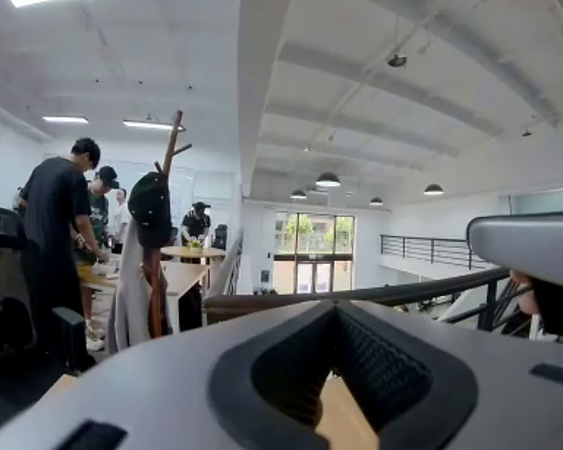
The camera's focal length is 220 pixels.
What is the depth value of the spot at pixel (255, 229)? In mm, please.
7097

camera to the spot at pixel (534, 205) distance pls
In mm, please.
3562

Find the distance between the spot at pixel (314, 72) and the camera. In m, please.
3.02

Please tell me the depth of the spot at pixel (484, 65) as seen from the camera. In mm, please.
1617

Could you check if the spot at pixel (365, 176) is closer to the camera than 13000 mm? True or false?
True

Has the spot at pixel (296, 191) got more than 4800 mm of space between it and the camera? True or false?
True

